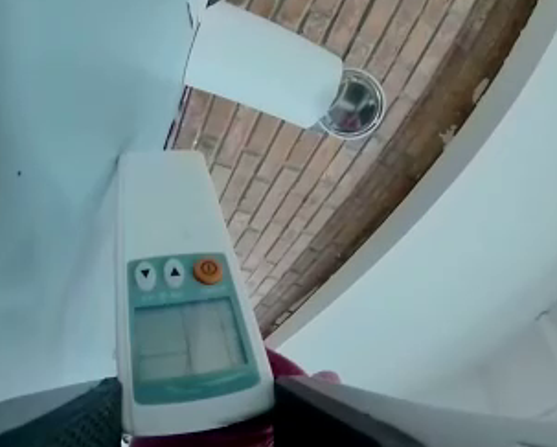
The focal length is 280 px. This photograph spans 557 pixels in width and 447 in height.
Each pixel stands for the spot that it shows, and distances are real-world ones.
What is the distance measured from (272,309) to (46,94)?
119.3cm

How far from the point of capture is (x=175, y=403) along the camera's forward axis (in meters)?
0.076

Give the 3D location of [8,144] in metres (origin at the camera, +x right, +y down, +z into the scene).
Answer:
(-0.074, -0.025, 0.053)

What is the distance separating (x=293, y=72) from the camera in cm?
38.2

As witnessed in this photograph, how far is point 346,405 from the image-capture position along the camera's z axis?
68mm

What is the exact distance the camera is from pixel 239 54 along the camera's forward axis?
13.96 inches

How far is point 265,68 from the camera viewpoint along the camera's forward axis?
0.372 meters

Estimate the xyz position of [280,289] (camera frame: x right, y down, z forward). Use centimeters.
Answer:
(1.3, 26.0, 109.6)

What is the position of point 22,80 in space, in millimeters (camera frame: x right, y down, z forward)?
(-66, -42, 51)

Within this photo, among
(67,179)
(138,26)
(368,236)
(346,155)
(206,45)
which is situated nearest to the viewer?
(67,179)

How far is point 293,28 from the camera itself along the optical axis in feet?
1.816

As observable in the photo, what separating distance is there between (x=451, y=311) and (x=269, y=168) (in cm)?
97.5

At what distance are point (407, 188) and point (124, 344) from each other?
913mm

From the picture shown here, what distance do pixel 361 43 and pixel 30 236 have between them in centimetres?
72.0

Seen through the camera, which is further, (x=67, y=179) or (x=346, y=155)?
(x=346, y=155)

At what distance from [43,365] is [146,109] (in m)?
0.228

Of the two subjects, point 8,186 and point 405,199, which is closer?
point 8,186

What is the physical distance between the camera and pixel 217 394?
83 millimetres

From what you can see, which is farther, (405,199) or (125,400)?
(405,199)

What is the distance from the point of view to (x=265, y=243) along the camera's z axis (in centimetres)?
93.2

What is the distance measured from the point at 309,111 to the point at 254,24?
147 mm

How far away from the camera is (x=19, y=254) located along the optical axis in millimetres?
75

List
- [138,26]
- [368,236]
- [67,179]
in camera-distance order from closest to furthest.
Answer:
1. [67,179]
2. [138,26]
3. [368,236]
